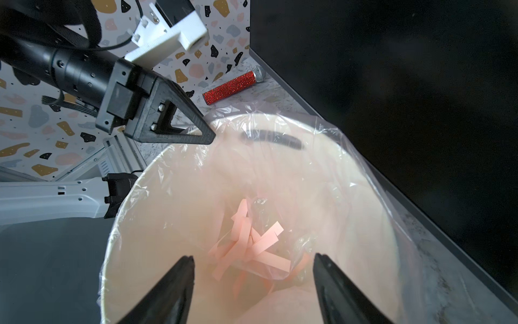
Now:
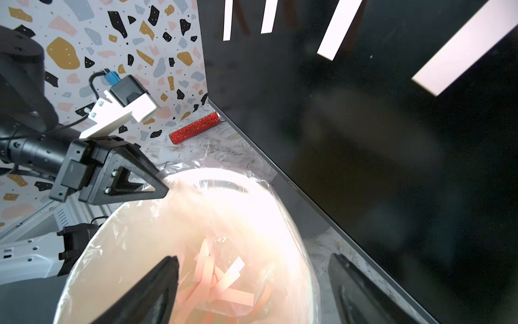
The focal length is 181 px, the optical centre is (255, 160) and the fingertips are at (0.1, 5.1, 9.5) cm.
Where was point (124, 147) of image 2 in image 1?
[169, 81]
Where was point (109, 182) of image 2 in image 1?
[156, 118]
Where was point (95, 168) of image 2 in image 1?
[141, 99]
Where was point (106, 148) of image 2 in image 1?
[152, 75]
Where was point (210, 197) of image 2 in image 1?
[258, 151]
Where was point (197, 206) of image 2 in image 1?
[240, 162]
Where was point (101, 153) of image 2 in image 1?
[146, 80]
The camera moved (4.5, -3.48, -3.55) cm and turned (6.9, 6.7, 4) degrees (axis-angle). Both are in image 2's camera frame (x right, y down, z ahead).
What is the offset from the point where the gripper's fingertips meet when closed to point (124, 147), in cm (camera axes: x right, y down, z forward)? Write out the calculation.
In image 1: (169, 81)
Lens distortion: small, but non-square pixels can throw off triangulation
Estimated depth ~ 23.1 cm
Right of the camera = (x - centre x) * depth / focal length = (124 - 255) * 23.1 / 181 = -16.7 cm
Down from the camera = (y - centre y) * depth / focal length = (147 - 160) * 23.1 / 181 = -1.7 cm
From the fingertips = (right, down, depth) - fingertips = (-16.7, -1.7, 23.1) - (0.1, 5.1, 9.5) = (-16.8, -6.8, 13.6) cm
If I closed now, would that point be between the fingertips? no
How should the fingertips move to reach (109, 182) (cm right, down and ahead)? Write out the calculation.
In image 1: (156, 118)
Lens distortion: small, but non-square pixels can throw off triangulation
Estimated depth ~ 21.3 cm
Right of the camera ~ -17.1 cm
Down from the camera ~ 2.4 cm
From the fingertips = (right, down, depth) - fingertips = (-17.1, 2.4, 21.3) - (0.1, 5.1, 9.5) = (-17.2, -2.7, 11.8) cm
If I closed now, would that point be between the fingertips? no
